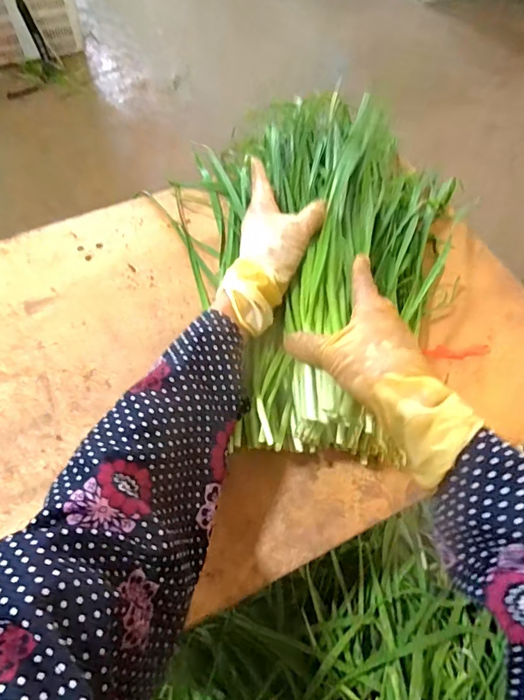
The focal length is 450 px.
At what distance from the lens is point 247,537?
380 mm

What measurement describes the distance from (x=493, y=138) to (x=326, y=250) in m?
1.611

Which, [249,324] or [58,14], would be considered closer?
[249,324]

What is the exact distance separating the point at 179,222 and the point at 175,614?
0.425 meters

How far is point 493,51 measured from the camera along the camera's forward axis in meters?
2.053

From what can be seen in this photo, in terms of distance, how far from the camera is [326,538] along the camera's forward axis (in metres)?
0.379

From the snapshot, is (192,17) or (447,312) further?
(192,17)

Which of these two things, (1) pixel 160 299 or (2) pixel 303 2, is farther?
(2) pixel 303 2

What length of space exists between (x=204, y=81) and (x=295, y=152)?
5.227 ft

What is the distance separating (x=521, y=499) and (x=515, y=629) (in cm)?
6.2

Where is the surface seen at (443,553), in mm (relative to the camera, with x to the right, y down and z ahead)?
(112, 126, 278)

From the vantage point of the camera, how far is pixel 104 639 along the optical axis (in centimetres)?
20.3

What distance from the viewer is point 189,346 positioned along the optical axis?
325 millimetres

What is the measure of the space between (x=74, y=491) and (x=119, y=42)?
90.26 inches

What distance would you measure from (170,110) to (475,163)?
3.797 ft

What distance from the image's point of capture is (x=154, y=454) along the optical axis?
28.3cm

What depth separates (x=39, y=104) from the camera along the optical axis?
1697 millimetres

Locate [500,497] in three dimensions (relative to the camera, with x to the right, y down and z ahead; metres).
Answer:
(0.124, 0.076, 0.233)

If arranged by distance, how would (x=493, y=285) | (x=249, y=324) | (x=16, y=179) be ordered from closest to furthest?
(x=249, y=324) < (x=493, y=285) < (x=16, y=179)

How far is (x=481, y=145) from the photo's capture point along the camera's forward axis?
162.4 cm

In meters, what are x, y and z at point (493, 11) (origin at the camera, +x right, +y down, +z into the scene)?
(1.116, -1.629, 2.159)

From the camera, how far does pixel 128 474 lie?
27.1 centimetres

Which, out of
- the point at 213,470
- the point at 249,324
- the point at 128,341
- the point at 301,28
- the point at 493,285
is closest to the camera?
the point at 213,470
